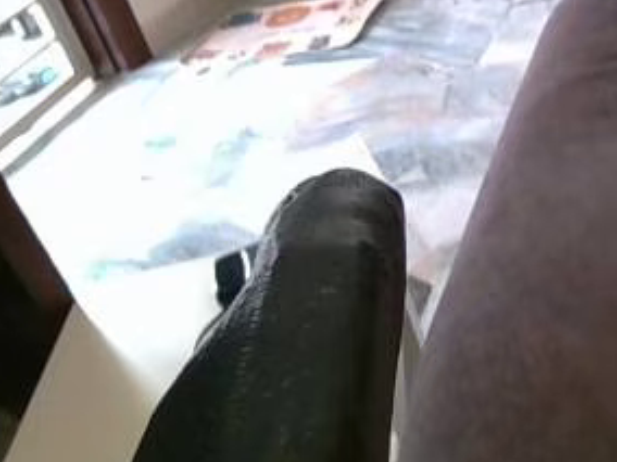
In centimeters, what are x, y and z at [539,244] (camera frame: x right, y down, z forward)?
(11.6, 0.7, 43.0)

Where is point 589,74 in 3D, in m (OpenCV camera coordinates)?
(0.191, -0.106, 0.571)

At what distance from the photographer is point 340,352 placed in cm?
6.7

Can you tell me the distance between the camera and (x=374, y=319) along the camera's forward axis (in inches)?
2.87

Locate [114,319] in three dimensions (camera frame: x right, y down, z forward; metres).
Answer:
(-0.188, 0.086, 0.933)

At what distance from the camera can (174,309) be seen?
0.909 m

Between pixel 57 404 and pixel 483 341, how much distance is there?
570 mm

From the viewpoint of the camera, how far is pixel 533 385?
352 millimetres

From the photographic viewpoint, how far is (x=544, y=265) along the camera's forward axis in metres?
0.412

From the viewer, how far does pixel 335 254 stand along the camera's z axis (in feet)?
0.253

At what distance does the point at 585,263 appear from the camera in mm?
401

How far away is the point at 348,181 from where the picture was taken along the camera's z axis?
95 mm

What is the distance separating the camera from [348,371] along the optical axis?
0.216ft
